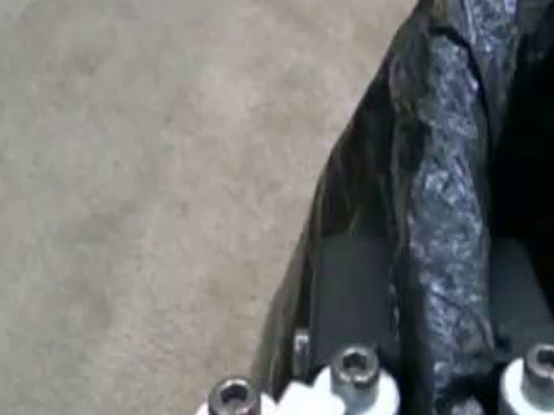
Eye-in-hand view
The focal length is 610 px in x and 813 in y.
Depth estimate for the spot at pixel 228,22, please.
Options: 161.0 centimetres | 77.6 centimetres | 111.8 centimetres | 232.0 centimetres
77.6 centimetres
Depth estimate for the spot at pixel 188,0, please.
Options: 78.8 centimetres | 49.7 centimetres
78.8 centimetres
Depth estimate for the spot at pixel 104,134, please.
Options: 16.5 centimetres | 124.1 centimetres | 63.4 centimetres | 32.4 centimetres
63.4 centimetres
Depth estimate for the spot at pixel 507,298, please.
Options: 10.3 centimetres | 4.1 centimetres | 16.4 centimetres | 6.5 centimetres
10.3 centimetres
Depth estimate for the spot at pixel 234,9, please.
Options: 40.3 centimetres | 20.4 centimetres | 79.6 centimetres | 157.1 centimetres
79.6 centimetres
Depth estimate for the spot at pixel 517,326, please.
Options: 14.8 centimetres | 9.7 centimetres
9.7 centimetres
